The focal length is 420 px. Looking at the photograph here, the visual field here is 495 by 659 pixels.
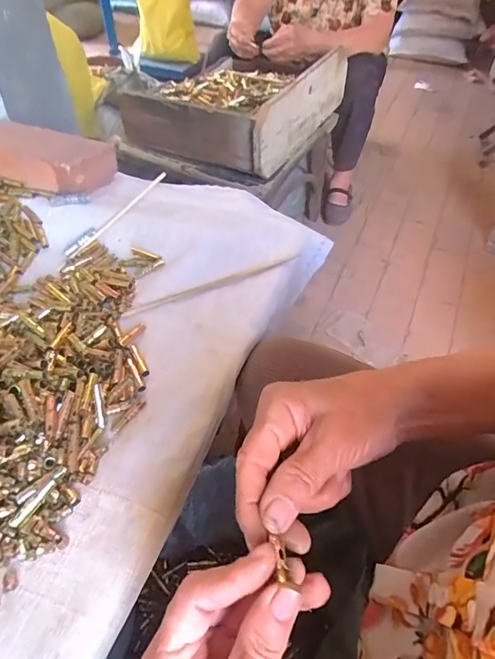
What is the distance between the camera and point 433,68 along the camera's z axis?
220.6 centimetres

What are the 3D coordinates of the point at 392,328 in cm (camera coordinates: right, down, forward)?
(40.6, -0.4, 118.3)

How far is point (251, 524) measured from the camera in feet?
0.720

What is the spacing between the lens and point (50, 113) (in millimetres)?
841

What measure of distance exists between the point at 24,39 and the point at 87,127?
0.580 metres

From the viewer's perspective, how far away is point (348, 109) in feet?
4.036

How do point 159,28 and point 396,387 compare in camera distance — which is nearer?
point 396,387

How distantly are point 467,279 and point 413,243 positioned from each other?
8.09 inches

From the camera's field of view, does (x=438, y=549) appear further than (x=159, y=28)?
No

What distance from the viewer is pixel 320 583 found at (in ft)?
0.710

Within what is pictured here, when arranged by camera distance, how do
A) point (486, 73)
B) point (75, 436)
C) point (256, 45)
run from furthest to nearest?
point (486, 73) → point (256, 45) → point (75, 436)

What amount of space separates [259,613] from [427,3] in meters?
2.756

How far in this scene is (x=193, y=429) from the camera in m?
0.379

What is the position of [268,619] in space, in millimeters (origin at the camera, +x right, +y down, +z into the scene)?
(10, 135, 197)

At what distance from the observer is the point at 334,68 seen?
1.040m

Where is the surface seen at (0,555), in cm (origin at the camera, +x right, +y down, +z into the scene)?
(-18.1, 16.6, 30.9)

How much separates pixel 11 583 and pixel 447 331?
115.5 centimetres

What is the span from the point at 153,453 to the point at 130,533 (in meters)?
0.063

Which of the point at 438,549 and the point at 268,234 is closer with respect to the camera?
the point at 438,549

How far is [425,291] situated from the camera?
1.268 meters

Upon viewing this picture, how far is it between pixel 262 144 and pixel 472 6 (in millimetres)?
2100

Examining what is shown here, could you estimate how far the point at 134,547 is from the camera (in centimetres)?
32.1

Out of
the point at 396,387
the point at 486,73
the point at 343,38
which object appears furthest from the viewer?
the point at 486,73
